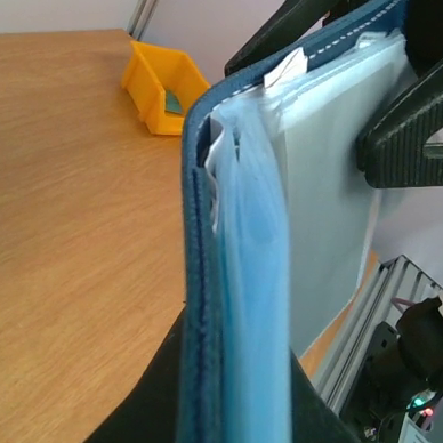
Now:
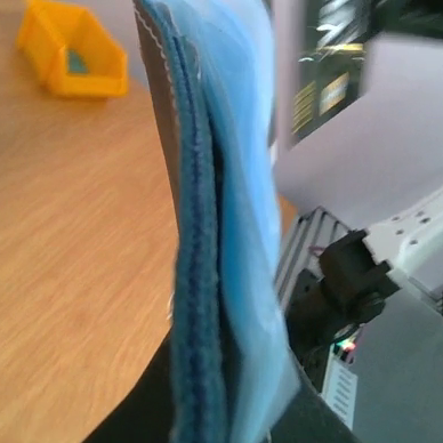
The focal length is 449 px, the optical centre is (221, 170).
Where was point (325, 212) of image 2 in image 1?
[409, 262]
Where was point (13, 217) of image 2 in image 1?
[110, 249]
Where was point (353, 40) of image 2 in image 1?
moved
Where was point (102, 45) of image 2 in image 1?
[196, 87]
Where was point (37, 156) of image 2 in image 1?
[133, 193]
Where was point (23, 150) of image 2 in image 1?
[122, 186]
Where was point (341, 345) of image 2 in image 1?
[418, 409]
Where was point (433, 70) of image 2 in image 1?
out of view
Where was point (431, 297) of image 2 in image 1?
out of view
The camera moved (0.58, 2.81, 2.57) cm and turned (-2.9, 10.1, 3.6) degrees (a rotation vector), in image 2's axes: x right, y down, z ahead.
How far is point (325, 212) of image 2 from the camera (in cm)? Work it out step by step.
Same point in image 1: (409, 262)
Lens distortion: small
Corrected for the turn = (409, 262) rotated by (2.9, -10.1, -3.6) degrees = (325, 225)
Disparity in y = 225 - 212 = 13 px
Pixels from centre = 225 - 170 = 55 px
Depth = (focal length * move down - pixels from centre * move ahead) / disparity = (449 * 2.81 - 55 * 2.57) / 13 = (1261.69 - 141.35) / 13 = 1120.34 / 13 = 86.2 cm
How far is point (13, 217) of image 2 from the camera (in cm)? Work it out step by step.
Same point in image 1: (110, 249)
Lens distortion: small
Corrected for the turn = (110, 249) rotated by (2.9, -10.1, -3.6) degrees = (28, 240)
Disparity in y = 240 - 217 = 23 px
Pixels from centre = 240 - 170 = 70 px
Depth = (focal length * move down - pixels from centre * move ahead) / disparity = (449 * 2.81 - 70 * 2.57) / 23 = (1261.69 - 179.9) / 23 = 1081.79 / 23 = 47.0 cm
